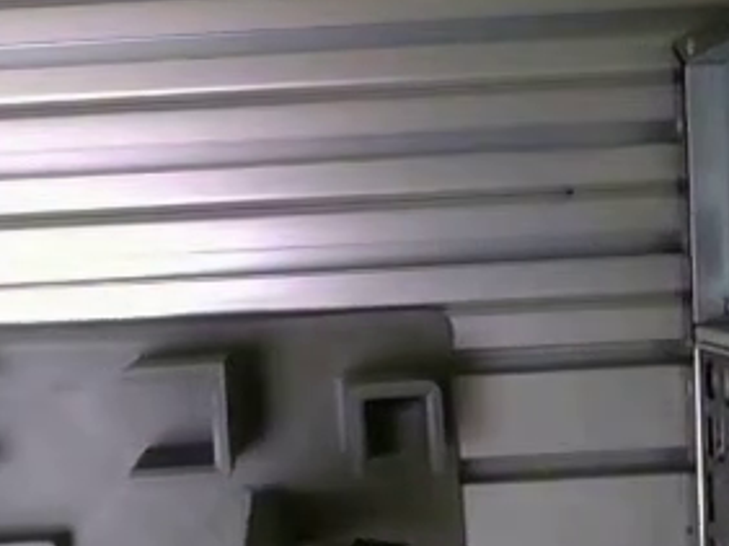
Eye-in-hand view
What's the camera's distance to point x=554, y=285?
[A] 15 in
[B] 3 in
[C] 7 in
A
how far apart point x=709, y=205 and the fixture plate at x=143, y=542
[A] 9 in
[B] 19 in
A
How far are point x=391, y=24 and point x=507, y=288 from each other?
[A] 4 in
[B] 6 in
A
